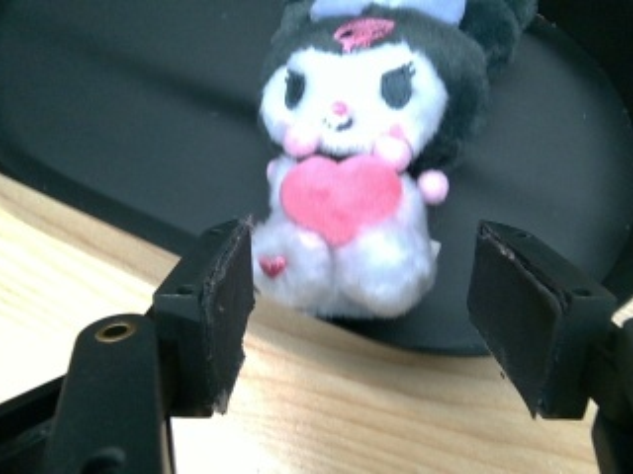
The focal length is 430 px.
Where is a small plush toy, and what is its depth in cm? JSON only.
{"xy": [378, 66], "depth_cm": 12.1}
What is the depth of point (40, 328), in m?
0.16
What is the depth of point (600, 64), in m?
0.17
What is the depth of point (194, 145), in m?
0.17
